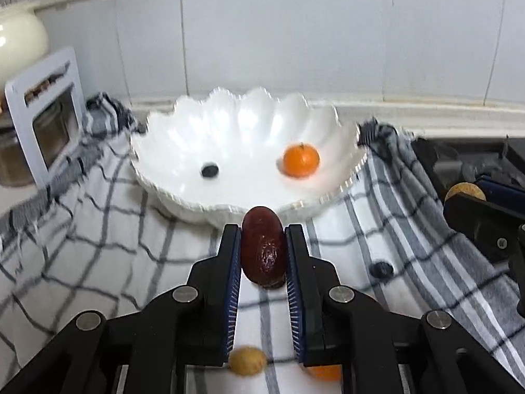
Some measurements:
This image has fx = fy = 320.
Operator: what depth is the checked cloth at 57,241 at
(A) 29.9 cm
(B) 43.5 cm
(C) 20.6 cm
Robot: (A) 29.9 cm
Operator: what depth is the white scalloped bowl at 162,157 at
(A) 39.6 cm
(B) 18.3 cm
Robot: (A) 39.6 cm
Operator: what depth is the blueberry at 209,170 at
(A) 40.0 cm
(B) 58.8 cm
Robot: (A) 40.0 cm
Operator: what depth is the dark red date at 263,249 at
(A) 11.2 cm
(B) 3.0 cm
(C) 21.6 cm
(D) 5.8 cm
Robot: (A) 11.2 cm
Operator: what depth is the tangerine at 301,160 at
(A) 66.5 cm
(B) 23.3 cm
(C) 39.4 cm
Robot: (C) 39.4 cm
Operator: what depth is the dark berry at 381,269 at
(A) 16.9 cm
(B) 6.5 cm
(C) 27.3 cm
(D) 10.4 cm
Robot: (C) 27.3 cm
